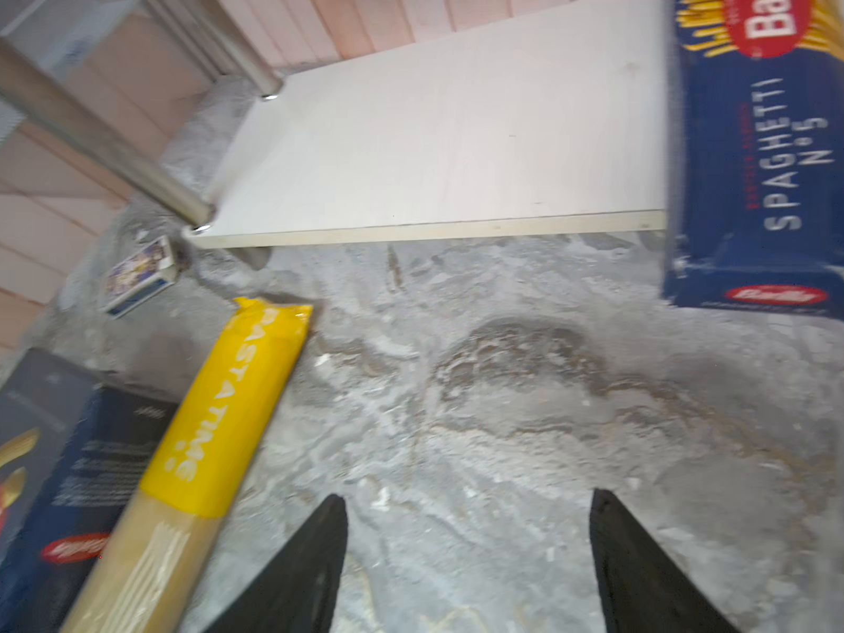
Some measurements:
hand lateral shift for the narrow Barilla spaghetti box at (788,233): 12cm to the right
hand lateral shift for the yellow bag at (141,581): 21cm to the left
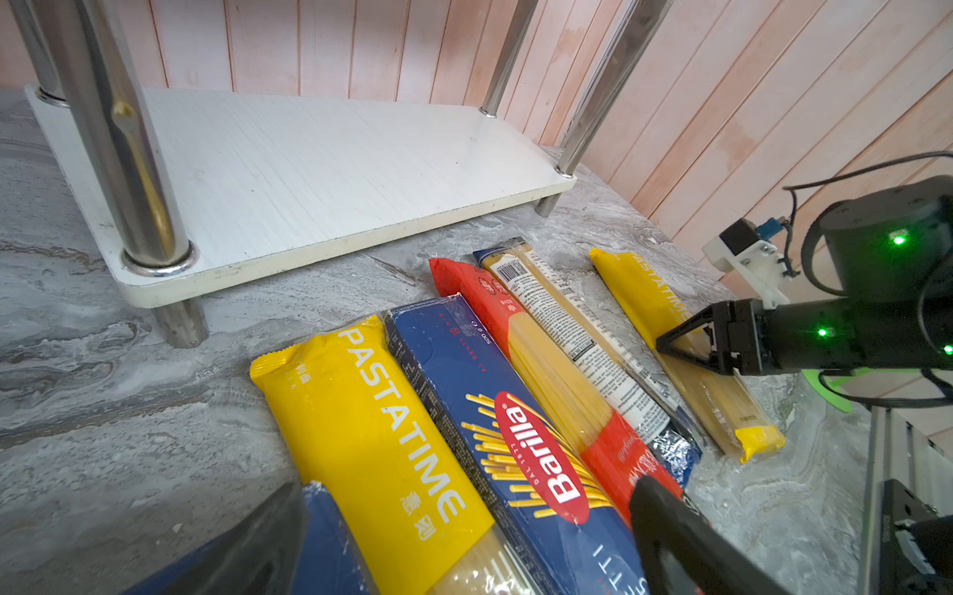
hand lateral shift for the yellow PASTATIME bag at (359,430): 6cm to the left
